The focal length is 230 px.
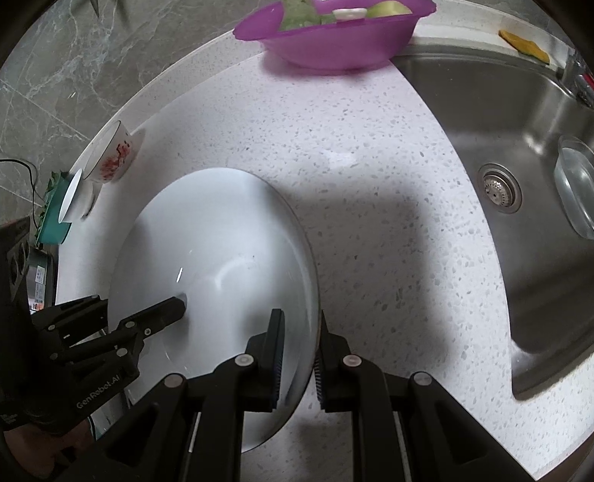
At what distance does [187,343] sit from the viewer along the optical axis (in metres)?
0.154

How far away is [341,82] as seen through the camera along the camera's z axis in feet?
0.654

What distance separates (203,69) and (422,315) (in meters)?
0.435

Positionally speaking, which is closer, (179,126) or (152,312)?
(152,312)

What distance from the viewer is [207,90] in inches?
11.36

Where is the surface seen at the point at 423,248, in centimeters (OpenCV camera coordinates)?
(7.8, 0.3, 13.0)

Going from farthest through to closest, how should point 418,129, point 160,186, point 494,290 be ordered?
1. point 160,186
2. point 418,129
3. point 494,290

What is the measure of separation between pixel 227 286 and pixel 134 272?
92 millimetres

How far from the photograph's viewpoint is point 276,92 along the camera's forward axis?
8.89 inches

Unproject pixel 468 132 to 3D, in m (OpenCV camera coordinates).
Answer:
(0.346, -0.227, 0.340)

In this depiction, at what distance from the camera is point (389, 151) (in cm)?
15.8

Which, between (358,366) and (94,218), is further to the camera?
(94,218)

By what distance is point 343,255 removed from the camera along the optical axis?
0.146m

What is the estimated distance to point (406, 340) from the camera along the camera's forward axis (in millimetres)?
116

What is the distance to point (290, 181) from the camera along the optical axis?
177mm

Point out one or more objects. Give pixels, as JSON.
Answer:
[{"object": "steel sink", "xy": [523, 165]}, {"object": "clear glass bowl", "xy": [580, 191]}, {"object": "small white dish", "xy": [72, 199]}, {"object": "purple bowl", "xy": [332, 35]}]

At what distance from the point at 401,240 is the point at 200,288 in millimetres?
145

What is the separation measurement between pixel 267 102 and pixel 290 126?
0.059 metres
